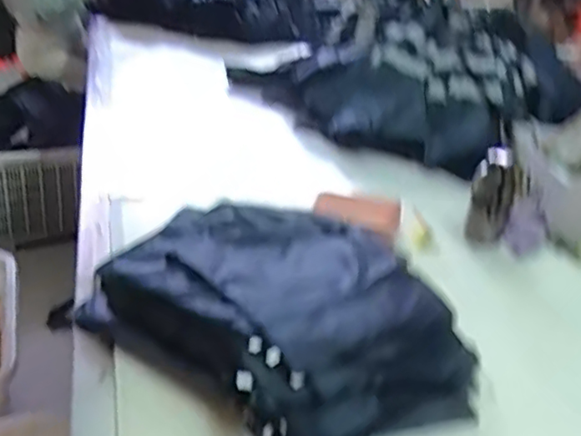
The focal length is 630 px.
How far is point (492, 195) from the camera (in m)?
1.119
